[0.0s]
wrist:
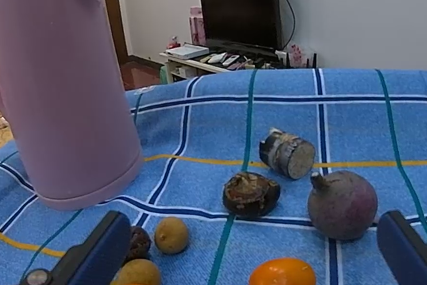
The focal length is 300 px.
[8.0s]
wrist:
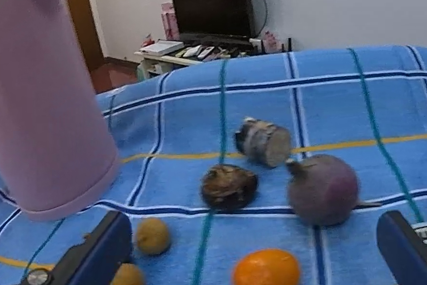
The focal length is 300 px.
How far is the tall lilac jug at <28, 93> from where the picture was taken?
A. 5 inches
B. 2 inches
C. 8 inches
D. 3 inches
C.
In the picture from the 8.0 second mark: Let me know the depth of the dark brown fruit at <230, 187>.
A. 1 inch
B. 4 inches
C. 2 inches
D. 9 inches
D.
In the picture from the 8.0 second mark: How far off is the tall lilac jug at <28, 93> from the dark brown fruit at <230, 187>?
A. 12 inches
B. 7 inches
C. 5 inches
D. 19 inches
B.
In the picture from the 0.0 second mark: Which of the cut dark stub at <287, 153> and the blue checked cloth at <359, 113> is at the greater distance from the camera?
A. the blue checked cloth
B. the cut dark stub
A.
